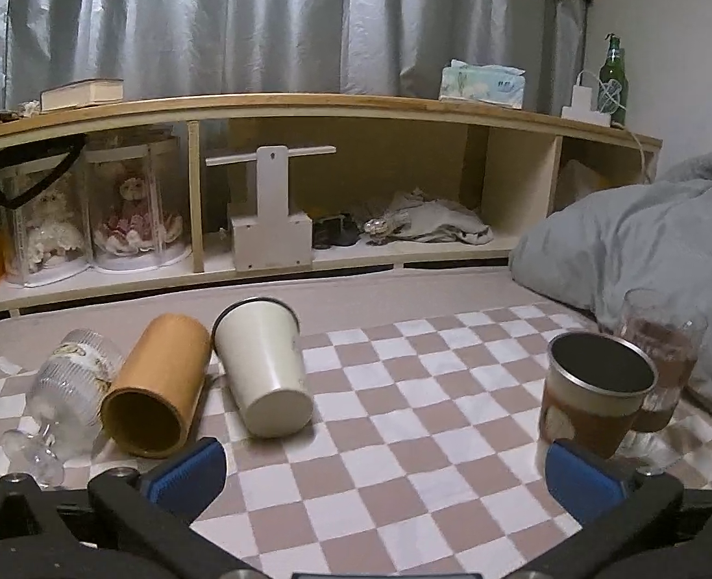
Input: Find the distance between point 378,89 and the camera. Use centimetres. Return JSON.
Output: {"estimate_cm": 106.0}
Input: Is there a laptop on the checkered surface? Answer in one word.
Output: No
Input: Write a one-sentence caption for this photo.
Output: Several cups and glasses, some lying on their sides, rest on a checkered cloth in front of a low wooden shelf.
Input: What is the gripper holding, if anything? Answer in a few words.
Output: Nothing, it is empty
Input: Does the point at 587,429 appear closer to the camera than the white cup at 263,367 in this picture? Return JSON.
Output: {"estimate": true}
